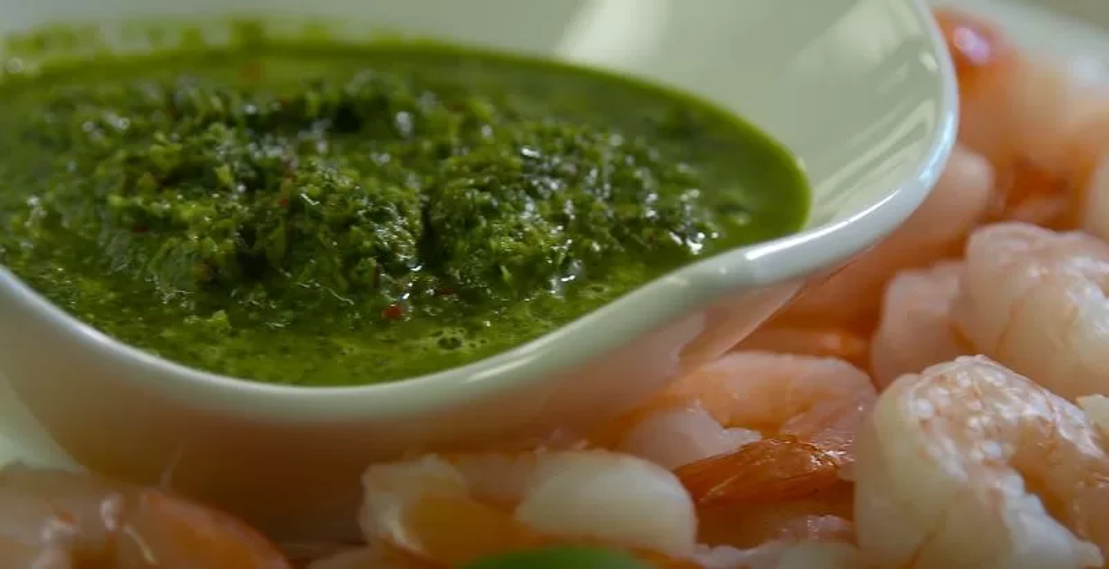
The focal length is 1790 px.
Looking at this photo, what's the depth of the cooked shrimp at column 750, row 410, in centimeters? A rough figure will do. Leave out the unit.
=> 29
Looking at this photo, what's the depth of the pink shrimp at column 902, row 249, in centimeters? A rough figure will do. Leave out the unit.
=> 33
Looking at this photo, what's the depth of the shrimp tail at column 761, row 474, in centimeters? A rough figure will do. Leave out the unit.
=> 27
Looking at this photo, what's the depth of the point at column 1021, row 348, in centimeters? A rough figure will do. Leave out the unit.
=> 29
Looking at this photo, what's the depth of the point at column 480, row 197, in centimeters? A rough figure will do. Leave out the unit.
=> 30
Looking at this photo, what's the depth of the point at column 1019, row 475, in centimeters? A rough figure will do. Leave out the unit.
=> 25
